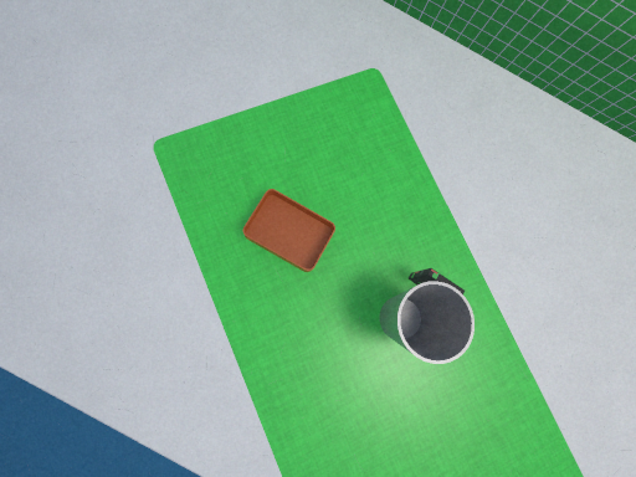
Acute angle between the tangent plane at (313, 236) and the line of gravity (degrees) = 90
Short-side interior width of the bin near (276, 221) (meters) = 0.06
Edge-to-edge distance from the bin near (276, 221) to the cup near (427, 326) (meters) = 0.09
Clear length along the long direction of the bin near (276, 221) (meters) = 0.09
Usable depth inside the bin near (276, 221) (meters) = 0.02
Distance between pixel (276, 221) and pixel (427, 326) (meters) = 0.22
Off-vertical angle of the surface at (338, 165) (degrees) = 90
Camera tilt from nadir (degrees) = 13
